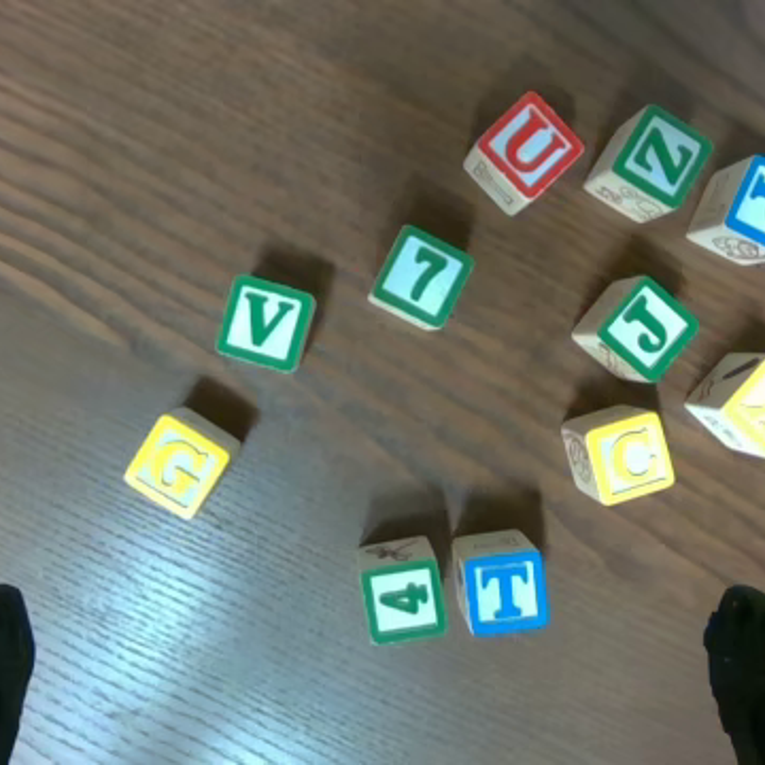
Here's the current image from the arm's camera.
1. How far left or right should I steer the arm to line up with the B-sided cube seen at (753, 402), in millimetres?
Right: 150 millimetres.
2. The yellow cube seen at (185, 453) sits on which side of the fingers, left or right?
Left.
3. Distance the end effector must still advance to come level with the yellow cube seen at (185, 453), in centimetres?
14.9 centimetres.
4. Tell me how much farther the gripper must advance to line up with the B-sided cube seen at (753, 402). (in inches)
6.4 inches.
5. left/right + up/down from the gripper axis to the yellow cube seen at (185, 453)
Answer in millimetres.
Left: 66 millimetres, then down: 65 millimetres.
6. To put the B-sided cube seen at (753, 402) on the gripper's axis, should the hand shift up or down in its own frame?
Down.
